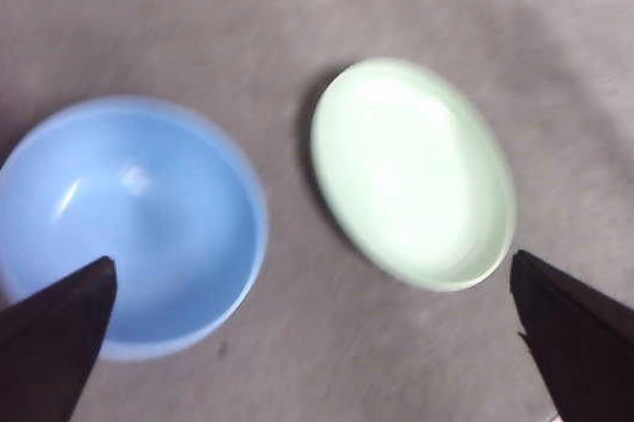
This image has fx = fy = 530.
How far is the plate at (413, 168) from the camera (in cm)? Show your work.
Real size ≈ 20.0 cm
Edge pixels: (344, 69), (480, 281)
Size in pixels = √((480 − 344)² + (281 − 69)²) = 252 px
Distance from the camera = focal length × real size / size in pixels = 530 × 20.0 / 252 = 42.1 cm
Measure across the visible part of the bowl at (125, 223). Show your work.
Real size ≈ 13.9 cm
Edge pixels: (10, 154), (248, 293)
Size in pixels = √((248 − 10)² + (293 − 154)²) = 276 px
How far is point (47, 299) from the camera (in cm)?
10.0
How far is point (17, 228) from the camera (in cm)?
26.4
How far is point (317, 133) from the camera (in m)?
0.402
